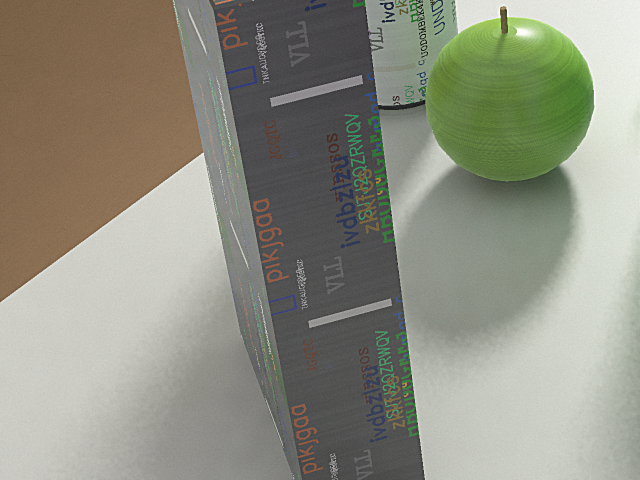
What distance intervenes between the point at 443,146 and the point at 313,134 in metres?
0.203

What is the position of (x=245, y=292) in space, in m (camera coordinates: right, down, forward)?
(-0.023, 0.016, 0.518)

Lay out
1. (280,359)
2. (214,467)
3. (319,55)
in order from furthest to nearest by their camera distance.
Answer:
(214,467) > (280,359) > (319,55)

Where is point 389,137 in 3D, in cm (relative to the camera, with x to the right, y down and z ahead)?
(2.8, -4.1, 67.0)

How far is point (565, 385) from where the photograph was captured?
542 millimetres

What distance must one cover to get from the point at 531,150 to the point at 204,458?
0.169 meters

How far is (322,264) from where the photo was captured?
0.451 metres

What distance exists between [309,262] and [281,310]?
0.017 metres

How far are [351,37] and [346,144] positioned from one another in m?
0.031

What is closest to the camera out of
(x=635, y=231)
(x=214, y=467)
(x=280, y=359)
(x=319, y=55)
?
(x=319, y=55)

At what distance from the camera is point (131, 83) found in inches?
86.17

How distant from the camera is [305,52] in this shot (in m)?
0.412

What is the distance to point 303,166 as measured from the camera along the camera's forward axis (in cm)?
43.1

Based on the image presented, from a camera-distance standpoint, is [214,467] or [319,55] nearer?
[319,55]

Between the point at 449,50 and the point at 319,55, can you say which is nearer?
the point at 319,55

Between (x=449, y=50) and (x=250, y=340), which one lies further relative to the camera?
(x=449, y=50)

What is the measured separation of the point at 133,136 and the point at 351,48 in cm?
169.0

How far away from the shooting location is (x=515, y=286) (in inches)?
23.06

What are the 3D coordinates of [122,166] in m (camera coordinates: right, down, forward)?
(-0.243, -0.090, 2.034)

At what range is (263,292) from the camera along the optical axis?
461 millimetres

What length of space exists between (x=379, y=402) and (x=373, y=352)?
0.019 metres

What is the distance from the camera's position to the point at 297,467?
500mm

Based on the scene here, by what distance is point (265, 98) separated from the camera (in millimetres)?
417
